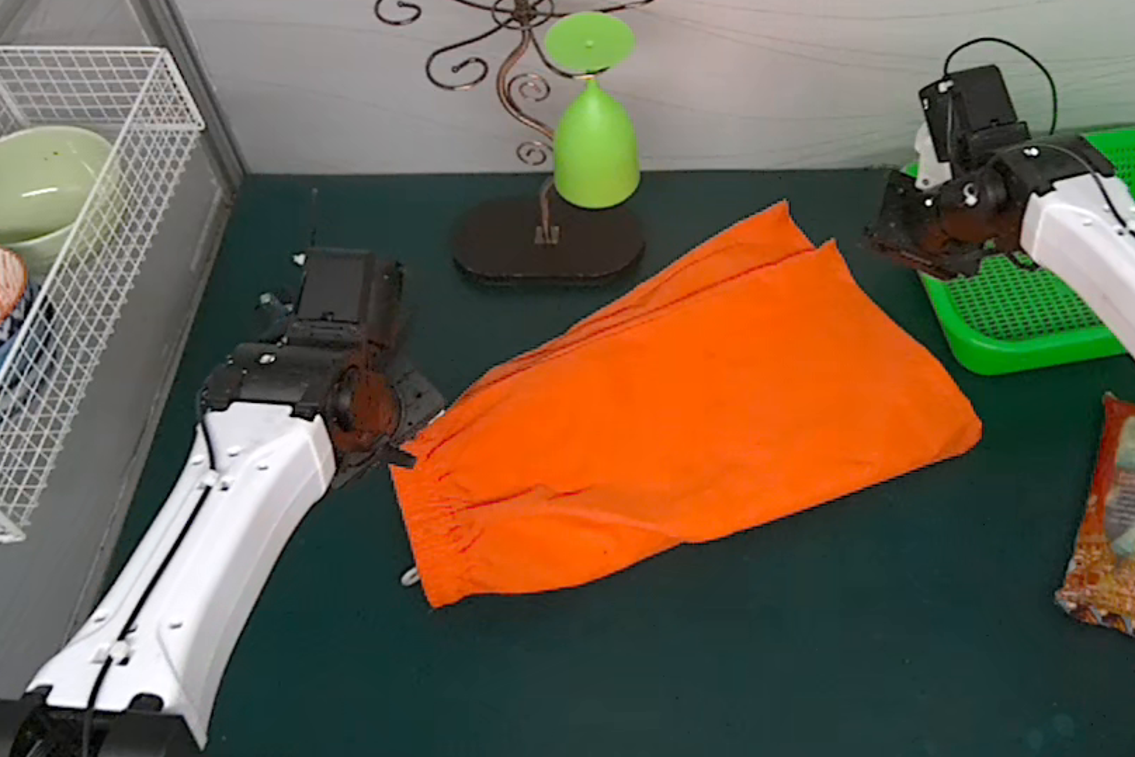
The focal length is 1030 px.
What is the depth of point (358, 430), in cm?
60.3
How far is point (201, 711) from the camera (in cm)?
44.4
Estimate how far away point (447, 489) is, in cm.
92.6
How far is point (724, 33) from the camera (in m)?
1.123
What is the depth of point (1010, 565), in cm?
93.0
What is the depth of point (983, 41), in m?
0.769
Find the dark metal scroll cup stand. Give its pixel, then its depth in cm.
(548, 239), 115.0 cm
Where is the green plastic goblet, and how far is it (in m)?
(597, 163), 0.940 m
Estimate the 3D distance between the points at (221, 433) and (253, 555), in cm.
7.5
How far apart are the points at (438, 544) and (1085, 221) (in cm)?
58.4
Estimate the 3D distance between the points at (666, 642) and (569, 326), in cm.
33.7
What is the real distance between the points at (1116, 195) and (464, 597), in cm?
61.6
